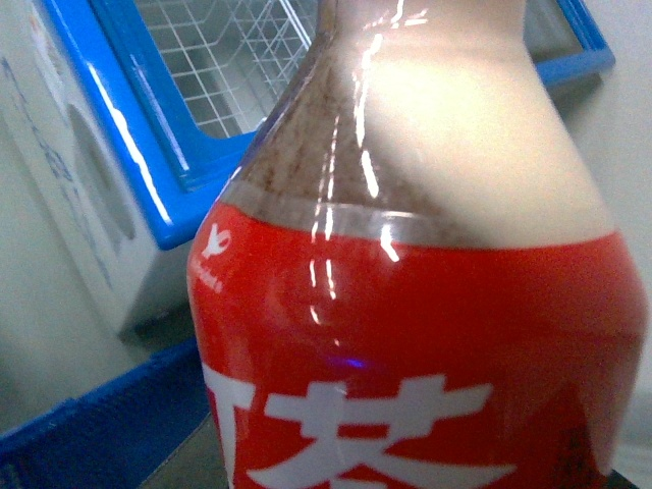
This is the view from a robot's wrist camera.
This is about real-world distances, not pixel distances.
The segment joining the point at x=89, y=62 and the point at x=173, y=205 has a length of 10.5 cm.
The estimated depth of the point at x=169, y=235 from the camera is 25.4 cm.
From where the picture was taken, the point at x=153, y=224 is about 25.4 cm away.
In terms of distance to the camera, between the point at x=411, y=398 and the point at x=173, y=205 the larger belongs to the point at x=173, y=205.
